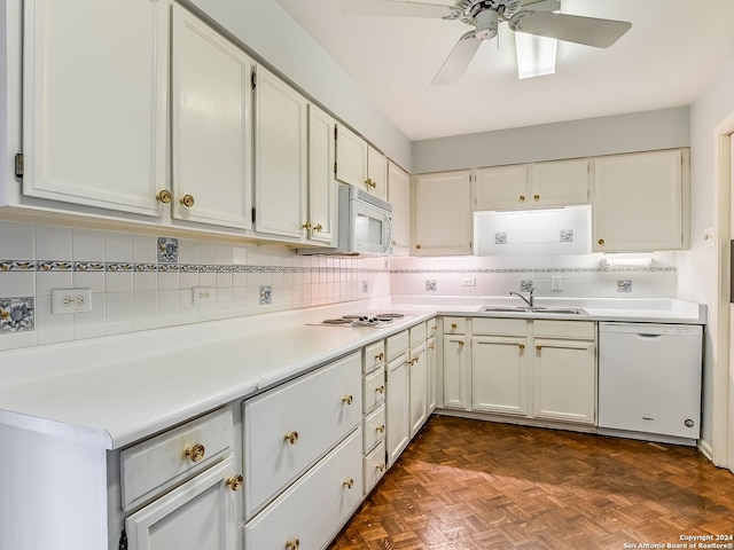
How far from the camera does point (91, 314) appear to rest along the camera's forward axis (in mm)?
1301

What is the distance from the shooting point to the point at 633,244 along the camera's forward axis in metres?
2.96

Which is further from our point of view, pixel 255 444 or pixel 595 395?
pixel 595 395

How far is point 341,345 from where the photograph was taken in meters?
1.67

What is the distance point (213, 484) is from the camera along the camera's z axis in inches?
40.2

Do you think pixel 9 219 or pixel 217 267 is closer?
pixel 9 219

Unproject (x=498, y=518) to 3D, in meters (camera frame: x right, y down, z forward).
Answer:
(0.62, 1.15, 1.89)

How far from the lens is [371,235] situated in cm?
255

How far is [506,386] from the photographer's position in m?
3.04

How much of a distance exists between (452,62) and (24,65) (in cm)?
153

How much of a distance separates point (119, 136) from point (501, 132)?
2972 millimetres

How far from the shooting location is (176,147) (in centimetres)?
127

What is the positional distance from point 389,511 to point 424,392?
1.07 m

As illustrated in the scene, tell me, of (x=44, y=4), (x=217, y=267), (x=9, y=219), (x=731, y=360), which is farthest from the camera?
(x=731, y=360)

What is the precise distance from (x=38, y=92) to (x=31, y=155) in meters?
0.15

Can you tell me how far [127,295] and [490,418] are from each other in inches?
107

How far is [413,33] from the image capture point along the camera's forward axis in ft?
6.38

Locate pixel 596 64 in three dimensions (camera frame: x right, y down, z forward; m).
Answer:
(1.30, -1.19, 2.26)

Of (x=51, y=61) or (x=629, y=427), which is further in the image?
(x=629, y=427)

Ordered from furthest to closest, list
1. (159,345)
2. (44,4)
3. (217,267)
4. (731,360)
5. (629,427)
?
(629,427) → (731,360) → (217,267) → (159,345) → (44,4)

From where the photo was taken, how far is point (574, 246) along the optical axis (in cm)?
333

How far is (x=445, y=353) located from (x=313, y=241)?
165 cm

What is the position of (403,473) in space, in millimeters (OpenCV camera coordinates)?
(208, 1147, 2305)
